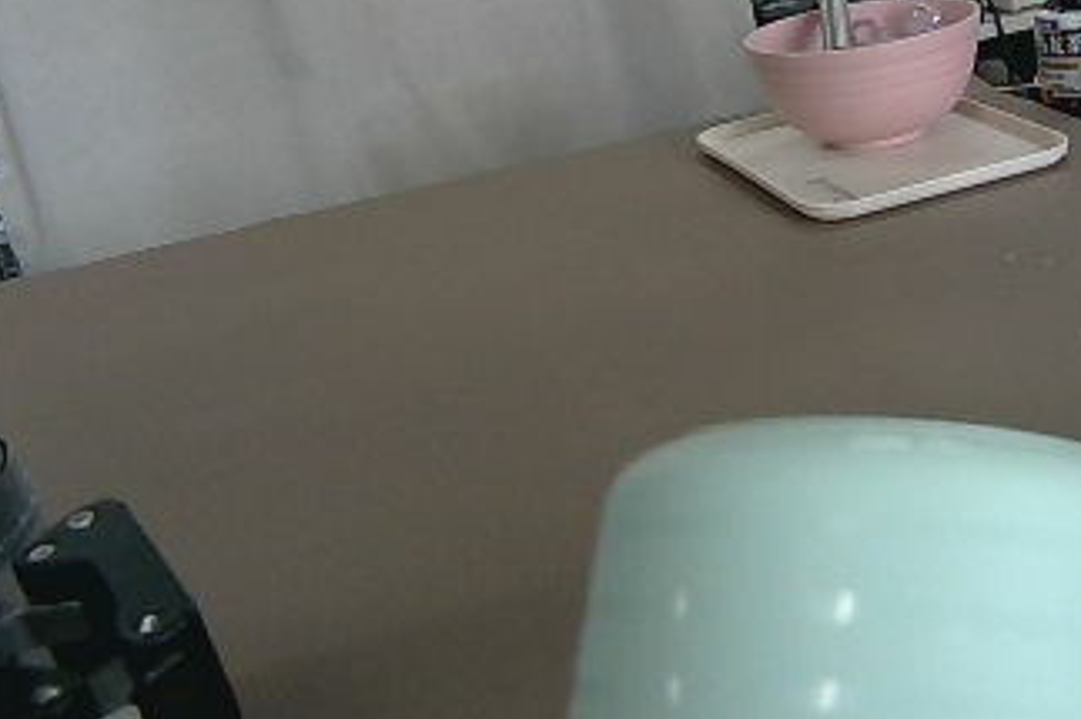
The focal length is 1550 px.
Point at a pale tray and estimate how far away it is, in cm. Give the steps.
Position in the image: (975, 145)
Endpoints: (737, 172), (1067, 145)
Size in the image = sqrt((1067 - 737)^2 + (172 - 145)^2) = 331 px
True size ≈ 25.7 cm
Distance from the camera = focal length * true size / size in the image = 1550 * 25.7 / 331 = 120.3 cm
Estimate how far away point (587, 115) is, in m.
2.018
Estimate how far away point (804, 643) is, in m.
0.116
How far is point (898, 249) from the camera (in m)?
1.032
